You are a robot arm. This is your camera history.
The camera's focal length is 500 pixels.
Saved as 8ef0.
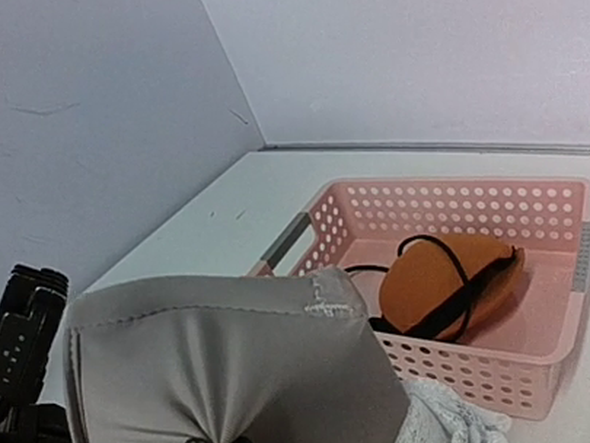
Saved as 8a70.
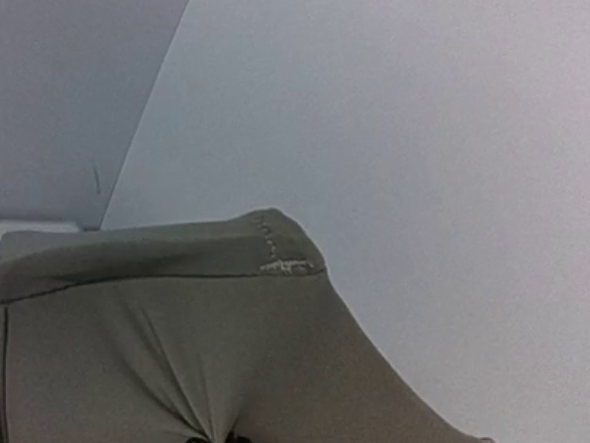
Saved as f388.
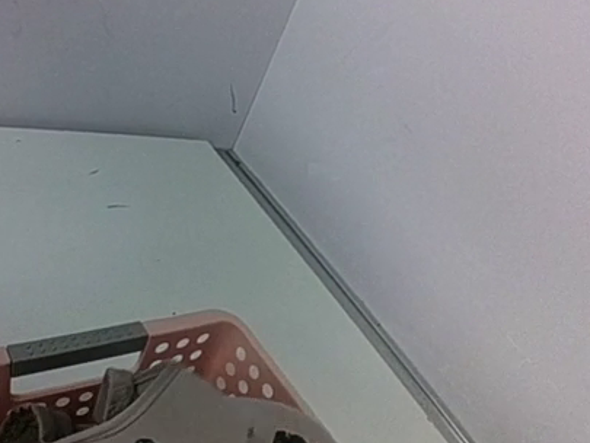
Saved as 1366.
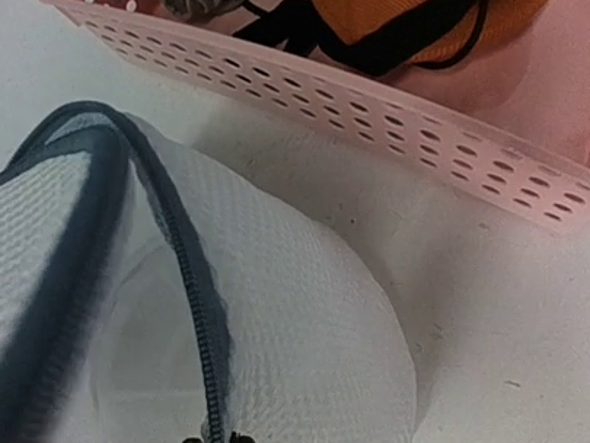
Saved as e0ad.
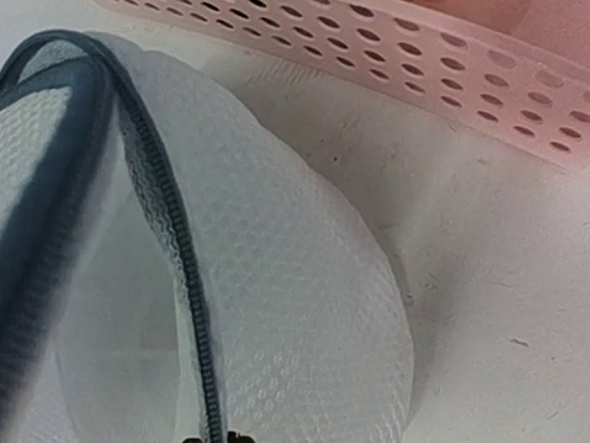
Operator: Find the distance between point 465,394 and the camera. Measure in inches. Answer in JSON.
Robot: {"answer_in": 7.0}
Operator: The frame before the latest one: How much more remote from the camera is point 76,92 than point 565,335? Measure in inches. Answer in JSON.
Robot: {"answer_in": 3.6}
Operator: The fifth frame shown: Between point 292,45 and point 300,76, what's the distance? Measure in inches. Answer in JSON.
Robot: {"answer_in": 0.8}
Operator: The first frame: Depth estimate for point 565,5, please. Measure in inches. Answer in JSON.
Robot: {"answer_in": 20.6}
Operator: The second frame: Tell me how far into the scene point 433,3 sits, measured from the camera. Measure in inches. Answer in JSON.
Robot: {"answer_in": 17.7}
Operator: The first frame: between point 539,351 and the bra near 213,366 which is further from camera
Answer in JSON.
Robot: {"answer": "point 539,351"}
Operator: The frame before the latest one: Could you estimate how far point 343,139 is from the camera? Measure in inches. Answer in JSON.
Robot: {"answer_in": 9.5}
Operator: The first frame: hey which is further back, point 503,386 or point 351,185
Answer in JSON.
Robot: {"answer": "point 351,185"}
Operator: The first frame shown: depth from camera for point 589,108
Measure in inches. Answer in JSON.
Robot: {"answer_in": 22.9}
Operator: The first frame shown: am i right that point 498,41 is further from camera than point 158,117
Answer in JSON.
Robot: {"answer": false}
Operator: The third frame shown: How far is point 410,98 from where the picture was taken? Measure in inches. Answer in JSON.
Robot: {"answer_in": 20.6}
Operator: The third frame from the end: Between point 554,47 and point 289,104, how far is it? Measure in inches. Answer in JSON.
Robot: {"answer_in": 14.2}
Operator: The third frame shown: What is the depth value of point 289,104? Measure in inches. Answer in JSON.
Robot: {"answer_in": 26.1}
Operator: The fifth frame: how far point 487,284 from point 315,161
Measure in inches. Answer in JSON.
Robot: {"answer_in": 3.4}
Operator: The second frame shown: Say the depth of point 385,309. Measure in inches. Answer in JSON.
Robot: {"answer_in": 18.6}
